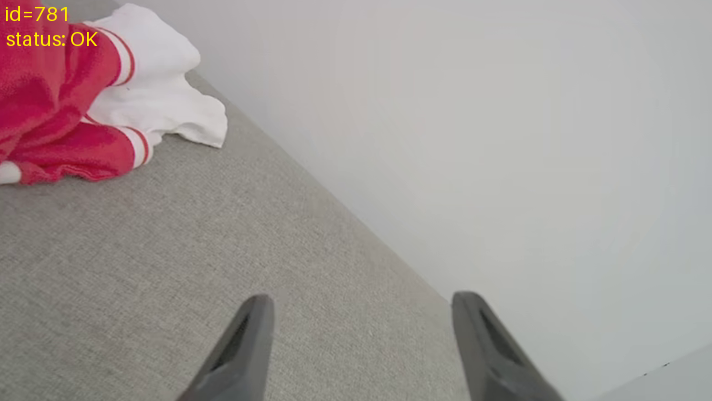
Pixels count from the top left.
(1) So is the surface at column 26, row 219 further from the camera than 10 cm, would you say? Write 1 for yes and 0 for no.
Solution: 1
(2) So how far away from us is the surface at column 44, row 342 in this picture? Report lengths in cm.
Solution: 16.9 cm
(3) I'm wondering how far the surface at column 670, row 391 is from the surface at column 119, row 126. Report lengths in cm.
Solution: 93.9 cm
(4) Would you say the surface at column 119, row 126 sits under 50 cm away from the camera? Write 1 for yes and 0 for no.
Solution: 1
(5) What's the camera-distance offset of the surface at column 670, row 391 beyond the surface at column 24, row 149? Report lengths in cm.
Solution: 55.8 cm
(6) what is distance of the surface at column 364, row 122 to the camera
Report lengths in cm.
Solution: 57.0 cm
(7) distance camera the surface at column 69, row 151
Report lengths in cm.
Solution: 21.8 cm
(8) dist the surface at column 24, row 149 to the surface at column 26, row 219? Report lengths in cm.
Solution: 3.0 cm
